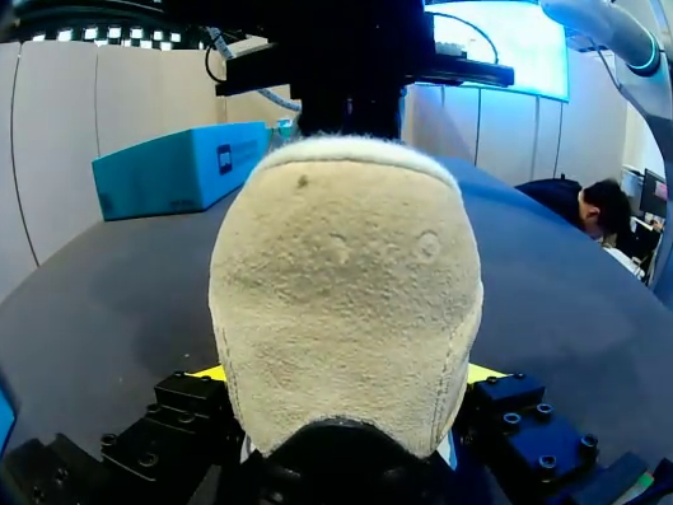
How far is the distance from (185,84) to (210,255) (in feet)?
8.62

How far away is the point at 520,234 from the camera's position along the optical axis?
0.30 metres

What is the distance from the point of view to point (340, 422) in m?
0.05

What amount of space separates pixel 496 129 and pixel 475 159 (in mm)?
320

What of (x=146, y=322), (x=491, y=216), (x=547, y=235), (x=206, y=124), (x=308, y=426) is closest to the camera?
(x=308, y=426)

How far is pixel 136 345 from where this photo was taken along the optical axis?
149mm

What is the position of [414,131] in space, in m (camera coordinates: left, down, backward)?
(-0.611, -0.976, -1.946)

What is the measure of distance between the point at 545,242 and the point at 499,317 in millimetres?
202

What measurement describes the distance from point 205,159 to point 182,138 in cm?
6.0

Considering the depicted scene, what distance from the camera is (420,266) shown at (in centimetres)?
5.1

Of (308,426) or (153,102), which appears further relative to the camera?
(153,102)

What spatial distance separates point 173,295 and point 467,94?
220.3 cm

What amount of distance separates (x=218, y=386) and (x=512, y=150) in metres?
2.25

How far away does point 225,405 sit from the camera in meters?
0.07

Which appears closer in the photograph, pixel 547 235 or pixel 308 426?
pixel 308 426

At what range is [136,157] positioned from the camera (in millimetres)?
361

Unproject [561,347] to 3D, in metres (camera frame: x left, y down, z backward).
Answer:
(-0.158, 0.067, -0.131)

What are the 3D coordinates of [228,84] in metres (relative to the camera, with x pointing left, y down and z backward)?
(0.051, -0.078, -0.100)

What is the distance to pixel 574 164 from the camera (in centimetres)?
154.7

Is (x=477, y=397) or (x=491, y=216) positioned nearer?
(x=477, y=397)

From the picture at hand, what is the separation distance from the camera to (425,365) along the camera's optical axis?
52 mm

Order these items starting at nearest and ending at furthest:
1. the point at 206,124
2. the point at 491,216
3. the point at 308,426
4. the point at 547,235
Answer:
the point at 308,426
the point at 547,235
the point at 491,216
the point at 206,124

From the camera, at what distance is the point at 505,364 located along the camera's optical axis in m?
0.13
